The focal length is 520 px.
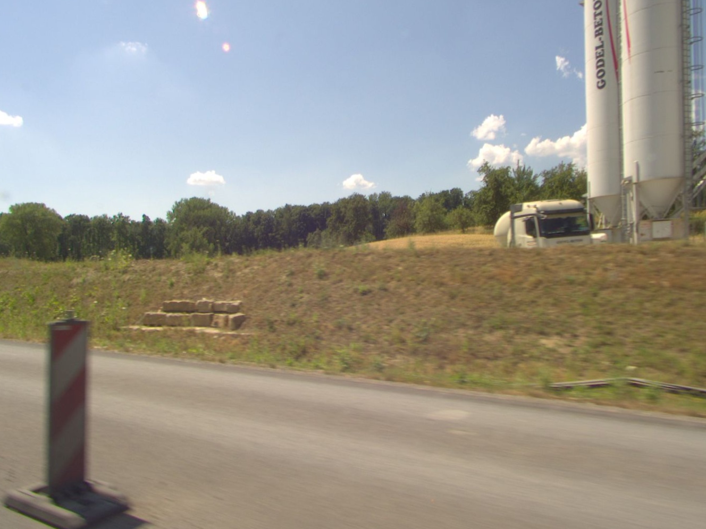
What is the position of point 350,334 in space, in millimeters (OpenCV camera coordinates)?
(-69, 1576, 12190)

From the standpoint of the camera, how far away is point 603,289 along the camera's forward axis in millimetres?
11210

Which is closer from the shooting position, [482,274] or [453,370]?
[453,370]

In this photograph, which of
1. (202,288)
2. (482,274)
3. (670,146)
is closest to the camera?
(482,274)

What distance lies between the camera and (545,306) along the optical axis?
36.8 feet

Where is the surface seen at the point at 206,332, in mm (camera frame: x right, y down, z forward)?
(-3972, 1775, 13904)

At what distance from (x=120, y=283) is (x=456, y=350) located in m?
13.3

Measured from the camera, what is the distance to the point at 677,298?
411 inches

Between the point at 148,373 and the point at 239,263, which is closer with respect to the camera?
the point at 148,373

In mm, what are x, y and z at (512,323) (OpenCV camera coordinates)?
(3297, 1180, 11047)

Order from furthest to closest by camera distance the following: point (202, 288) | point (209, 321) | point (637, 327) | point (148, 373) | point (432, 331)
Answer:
point (202, 288) > point (209, 321) > point (432, 331) > point (637, 327) > point (148, 373)

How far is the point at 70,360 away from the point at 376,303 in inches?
392

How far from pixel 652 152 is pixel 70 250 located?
28.8 m

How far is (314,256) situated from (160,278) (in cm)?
591

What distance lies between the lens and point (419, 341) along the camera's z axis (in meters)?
11.3

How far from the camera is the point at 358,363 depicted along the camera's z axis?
30.7ft

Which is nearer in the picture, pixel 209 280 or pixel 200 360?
pixel 200 360

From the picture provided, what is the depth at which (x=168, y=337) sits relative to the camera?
14.2 m

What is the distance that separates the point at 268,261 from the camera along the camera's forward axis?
16.9 metres

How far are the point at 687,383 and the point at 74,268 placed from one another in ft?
69.1

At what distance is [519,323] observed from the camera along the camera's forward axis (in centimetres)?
1098

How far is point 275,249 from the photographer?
55.2 ft

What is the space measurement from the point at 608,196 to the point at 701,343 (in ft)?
80.9
